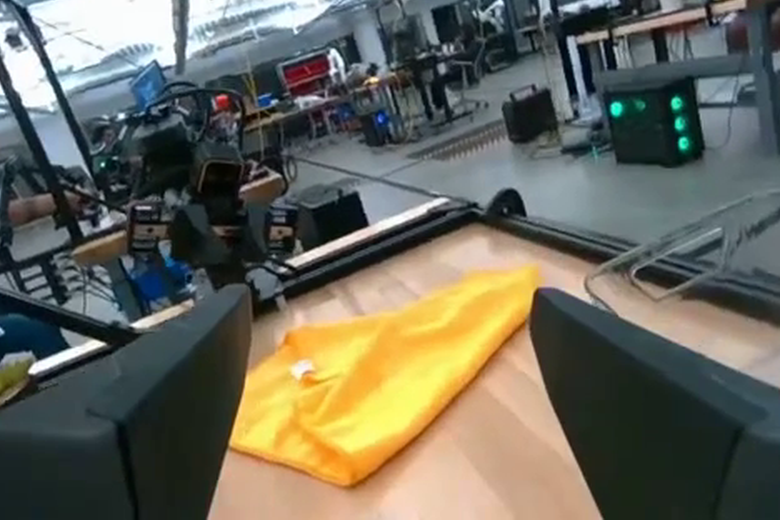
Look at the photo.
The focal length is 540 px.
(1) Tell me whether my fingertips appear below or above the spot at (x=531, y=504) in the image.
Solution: above
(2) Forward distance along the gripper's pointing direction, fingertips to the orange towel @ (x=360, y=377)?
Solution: 29.8 centimetres
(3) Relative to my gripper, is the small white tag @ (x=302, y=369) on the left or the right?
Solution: left
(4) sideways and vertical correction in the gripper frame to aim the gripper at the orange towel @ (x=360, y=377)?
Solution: left by 0.4 centimetres; down by 23.8 centimetres
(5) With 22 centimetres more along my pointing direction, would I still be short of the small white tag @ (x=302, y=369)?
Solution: yes
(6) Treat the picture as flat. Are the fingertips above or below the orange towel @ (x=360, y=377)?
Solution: above
